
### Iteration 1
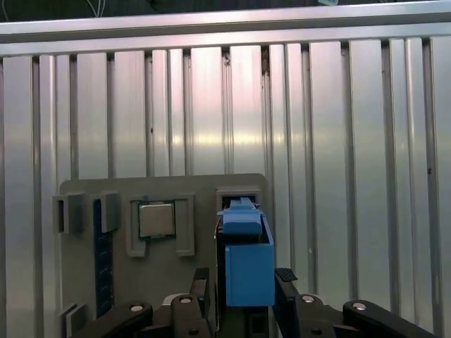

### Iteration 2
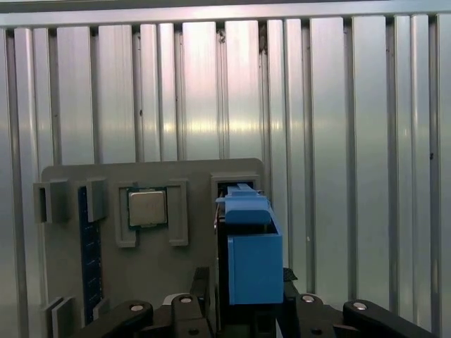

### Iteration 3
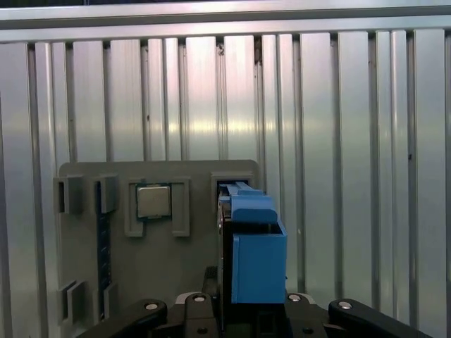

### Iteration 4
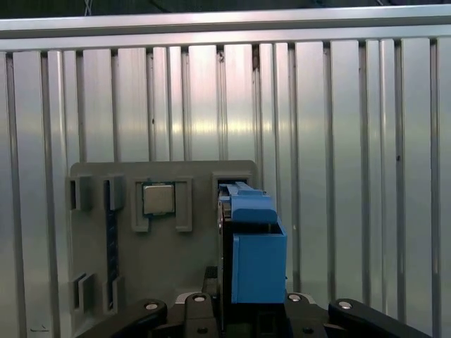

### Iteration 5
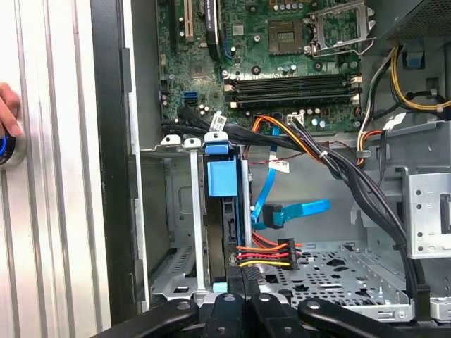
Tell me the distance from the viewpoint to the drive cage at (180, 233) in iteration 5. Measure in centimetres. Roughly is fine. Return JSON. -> {"result_cm": 37}
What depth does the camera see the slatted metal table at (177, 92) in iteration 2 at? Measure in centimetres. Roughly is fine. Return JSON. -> {"result_cm": 27}
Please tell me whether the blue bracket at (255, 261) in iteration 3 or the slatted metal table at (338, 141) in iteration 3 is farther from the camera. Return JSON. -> {"result": "slatted metal table"}
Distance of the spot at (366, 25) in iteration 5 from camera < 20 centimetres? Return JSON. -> {"result": false}
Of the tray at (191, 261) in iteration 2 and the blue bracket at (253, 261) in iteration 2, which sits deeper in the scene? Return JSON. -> {"result": "tray"}
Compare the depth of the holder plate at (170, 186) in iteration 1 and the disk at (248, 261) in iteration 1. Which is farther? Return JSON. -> {"result": "holder plate"}
